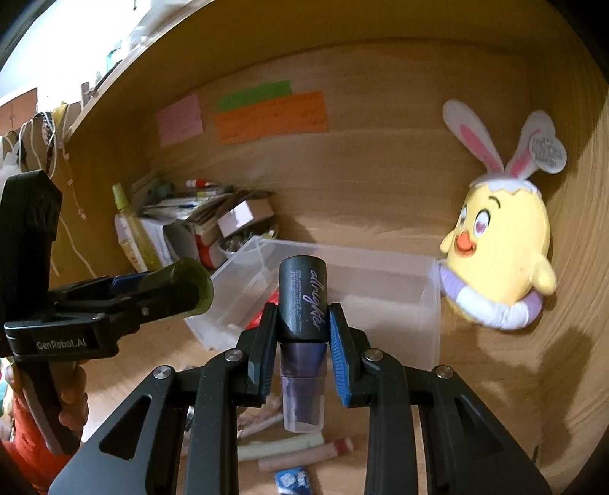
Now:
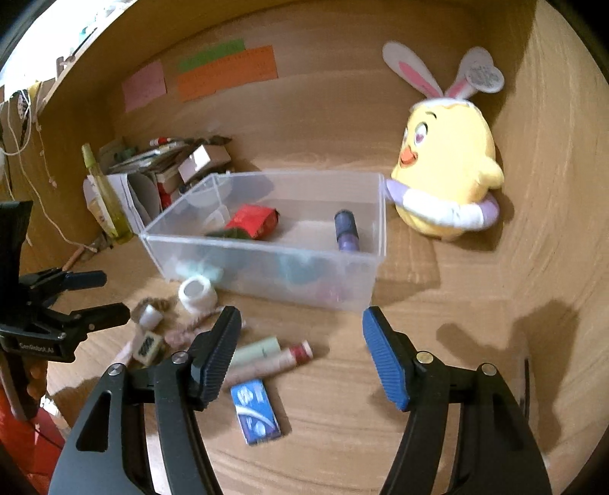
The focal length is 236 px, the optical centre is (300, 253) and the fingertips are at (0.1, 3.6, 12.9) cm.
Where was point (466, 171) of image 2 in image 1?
[521, 270]
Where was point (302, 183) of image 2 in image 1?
[353, 260]
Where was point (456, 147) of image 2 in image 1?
[516, 243]
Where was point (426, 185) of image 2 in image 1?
[481, 281]
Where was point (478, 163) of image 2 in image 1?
[534, 262]
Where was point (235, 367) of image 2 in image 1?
[281, 455]
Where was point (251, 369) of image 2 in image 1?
[295, 457]
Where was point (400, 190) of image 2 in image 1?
[456, 286]
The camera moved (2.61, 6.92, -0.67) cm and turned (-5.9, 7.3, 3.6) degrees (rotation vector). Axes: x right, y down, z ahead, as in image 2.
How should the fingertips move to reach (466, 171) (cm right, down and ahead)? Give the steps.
Match in image 1: (521, 270)
Lens distortion: too large to triangulate
Depth ≈ 18.4 cm
Right of the camera ≈ 16.8 cm
Down from the camera ≈ -8.2 cm
From the fingertips = (right, down, depth) − fingertips = (16.8, -8.2, 18.4) − (0.1, 3.6, 12.9) = (16.7, -11.8, 5.5) cm
Between the fingers? no
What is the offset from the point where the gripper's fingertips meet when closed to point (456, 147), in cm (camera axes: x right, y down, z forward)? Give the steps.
Match in image 1: (516, 243)
Lens distortion: too large to triangulate
Depth ≈ 18.3 cm
Right of the camera ≈ 15.9 cm
Down from the camera ≈ -10.7 cm
From the fingertips = (right, down, depth) − fingertips = (15.9, -10.7, 18.3) − (0.1, 3.6, 12.9) = (15.8, -14.3, 5.4) cm
Between the fingers? no
